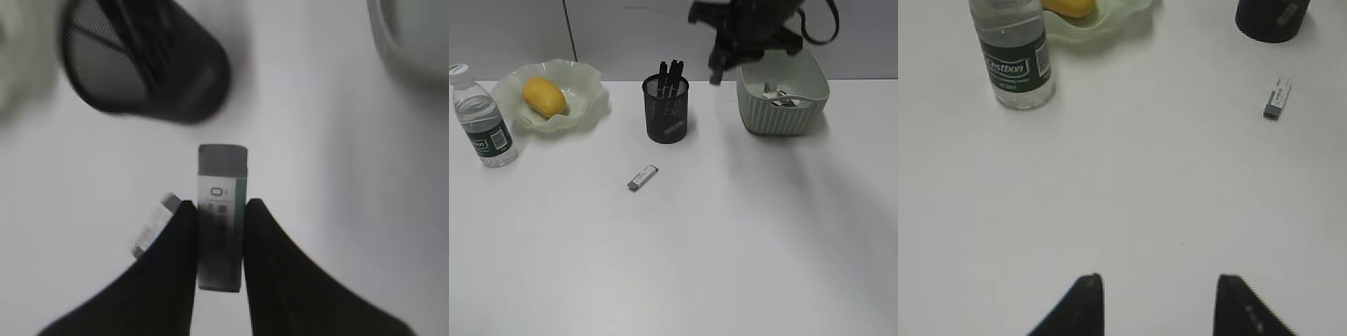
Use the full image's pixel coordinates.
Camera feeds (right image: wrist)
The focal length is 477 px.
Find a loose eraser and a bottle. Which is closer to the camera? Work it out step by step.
Loose eraser: at (1279, 97), depth ≈ 51.7 cm
Bottle: at (1012, 46), depth ≈ 41.9 cm
Depths: 41.9 < 51.7
Closer: bottle
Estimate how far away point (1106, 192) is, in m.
0.43
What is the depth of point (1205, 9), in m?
0.62
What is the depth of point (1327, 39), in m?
0.61
